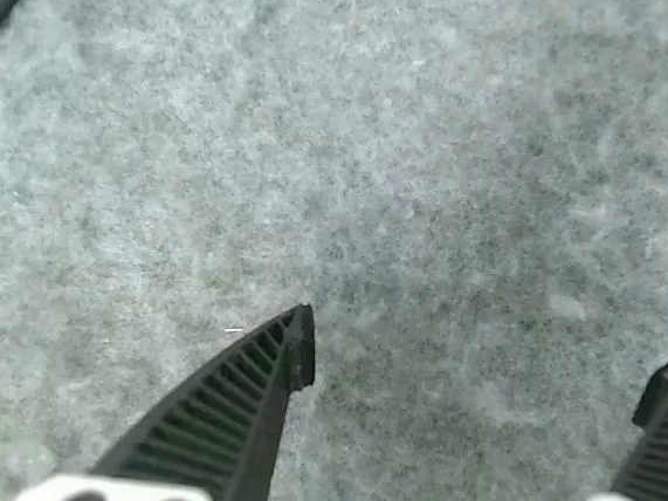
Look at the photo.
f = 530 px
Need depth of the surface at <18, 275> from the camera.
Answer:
14.4 cm
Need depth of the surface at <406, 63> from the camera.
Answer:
14.4 cm
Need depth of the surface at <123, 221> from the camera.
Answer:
14.4 cm
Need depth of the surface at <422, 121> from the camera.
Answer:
14.3 cm
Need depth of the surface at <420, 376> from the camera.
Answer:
13.7 cm
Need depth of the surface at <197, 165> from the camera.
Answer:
14.4 cm
